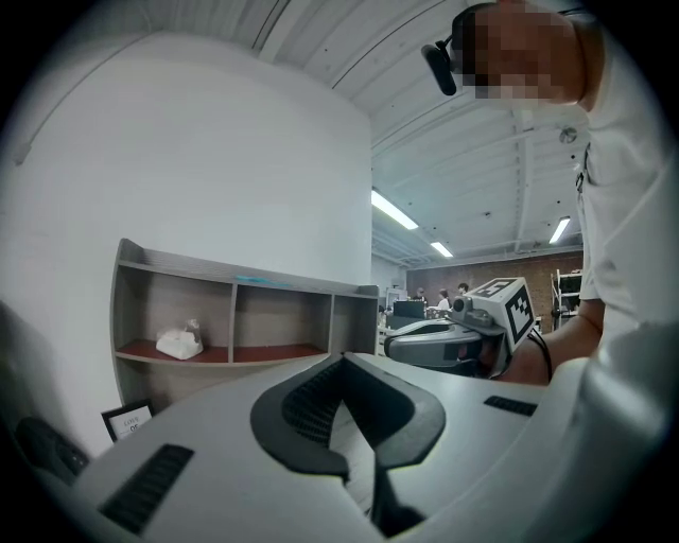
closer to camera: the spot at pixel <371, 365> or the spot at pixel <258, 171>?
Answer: the spot at pixel <371, 365>
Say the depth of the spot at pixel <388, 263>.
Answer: 479.0 centimeters
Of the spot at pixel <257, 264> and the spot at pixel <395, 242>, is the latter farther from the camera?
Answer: yes
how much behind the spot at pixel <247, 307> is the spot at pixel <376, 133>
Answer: 83.6 centimeters
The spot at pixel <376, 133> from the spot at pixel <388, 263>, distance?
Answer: 384.8 centimeters
